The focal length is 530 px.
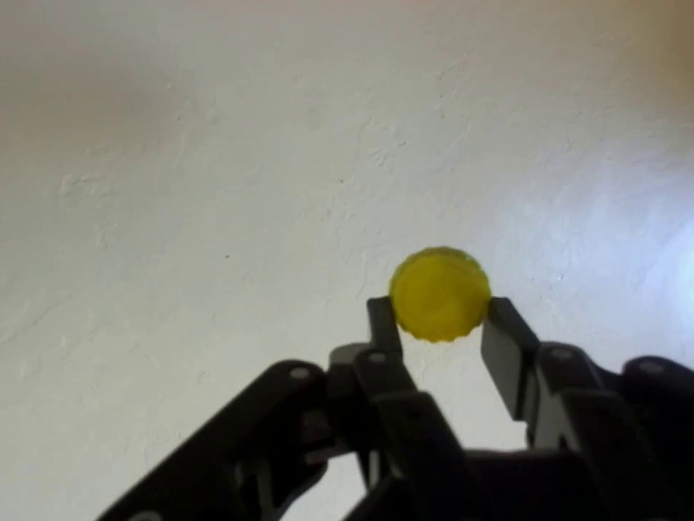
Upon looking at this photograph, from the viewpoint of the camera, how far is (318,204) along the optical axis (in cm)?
38.3

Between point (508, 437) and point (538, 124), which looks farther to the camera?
point (508, 437)

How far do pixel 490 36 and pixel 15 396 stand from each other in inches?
16.54

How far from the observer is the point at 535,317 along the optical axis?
574mm

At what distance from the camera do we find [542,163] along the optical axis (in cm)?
50.9

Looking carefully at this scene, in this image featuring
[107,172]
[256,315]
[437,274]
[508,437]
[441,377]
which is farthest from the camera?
[508,437]

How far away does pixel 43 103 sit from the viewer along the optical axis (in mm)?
275

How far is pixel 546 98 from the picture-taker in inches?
19.10

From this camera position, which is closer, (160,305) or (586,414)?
(586,414)

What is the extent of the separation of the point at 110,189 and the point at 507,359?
9.82 inches

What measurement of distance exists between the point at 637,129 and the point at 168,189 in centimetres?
50.4

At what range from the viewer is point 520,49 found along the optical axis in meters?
0.45

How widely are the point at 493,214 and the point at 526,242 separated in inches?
2.48

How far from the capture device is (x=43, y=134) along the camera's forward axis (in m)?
0.28

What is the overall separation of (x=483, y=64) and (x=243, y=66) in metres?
0.21

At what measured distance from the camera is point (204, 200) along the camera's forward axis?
0.34 m

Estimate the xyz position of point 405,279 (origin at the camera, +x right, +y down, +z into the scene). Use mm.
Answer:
(18, 6, 163)

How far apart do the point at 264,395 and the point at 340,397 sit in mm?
18

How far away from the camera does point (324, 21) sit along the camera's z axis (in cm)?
34.6

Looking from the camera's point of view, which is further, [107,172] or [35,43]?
[107,172]

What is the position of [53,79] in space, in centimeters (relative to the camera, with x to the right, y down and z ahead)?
(-15.1, -9.3, 27.4)

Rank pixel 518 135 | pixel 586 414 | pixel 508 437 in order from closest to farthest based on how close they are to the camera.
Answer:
pixel 586 414
pixel 518 135
pixel 508 437

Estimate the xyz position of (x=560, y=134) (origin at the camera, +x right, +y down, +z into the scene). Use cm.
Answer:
(20.5, -12.0, 51.0)
